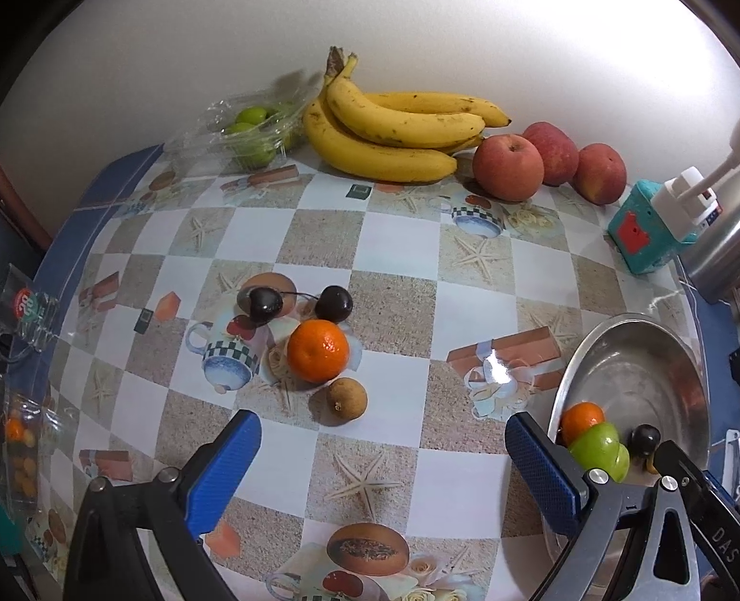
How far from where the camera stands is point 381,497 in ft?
0.514

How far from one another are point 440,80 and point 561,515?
413 mm

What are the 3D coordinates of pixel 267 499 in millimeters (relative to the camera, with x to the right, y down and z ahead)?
(-70, 131, 155)

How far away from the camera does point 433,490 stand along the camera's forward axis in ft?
0.515

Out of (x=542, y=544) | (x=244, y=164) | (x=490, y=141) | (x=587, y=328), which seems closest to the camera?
(x=542, y=544)

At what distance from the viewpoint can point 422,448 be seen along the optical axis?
6.73 inches

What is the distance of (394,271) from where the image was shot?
22.9 centimetres

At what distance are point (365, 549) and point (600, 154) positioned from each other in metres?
0.450

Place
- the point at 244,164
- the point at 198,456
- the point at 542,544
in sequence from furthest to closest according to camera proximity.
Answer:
1. the point at 244,164
2. the point at 542,544
3. the point at 198,456

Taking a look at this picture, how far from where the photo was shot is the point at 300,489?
0.159 meters

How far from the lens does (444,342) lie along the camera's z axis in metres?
0.203

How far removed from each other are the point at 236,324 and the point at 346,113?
220mm

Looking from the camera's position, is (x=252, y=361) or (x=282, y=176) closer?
(x=252, y=361)

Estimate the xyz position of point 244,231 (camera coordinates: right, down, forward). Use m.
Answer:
(-0.119, -0.067, 0.258)

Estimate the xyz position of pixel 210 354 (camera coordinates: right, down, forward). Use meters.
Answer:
(-0.126, 0.040, 0.205)

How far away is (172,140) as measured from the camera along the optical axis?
287 millimetres

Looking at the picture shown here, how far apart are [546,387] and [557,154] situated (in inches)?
9.84

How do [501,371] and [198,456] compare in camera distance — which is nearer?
[198,456]

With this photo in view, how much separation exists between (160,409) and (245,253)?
0.155 metres

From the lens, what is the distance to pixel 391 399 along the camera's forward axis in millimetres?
187

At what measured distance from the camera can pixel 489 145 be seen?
0.239m

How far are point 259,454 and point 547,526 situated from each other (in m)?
0.195

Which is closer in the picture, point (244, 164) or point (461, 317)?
point (461, 317)
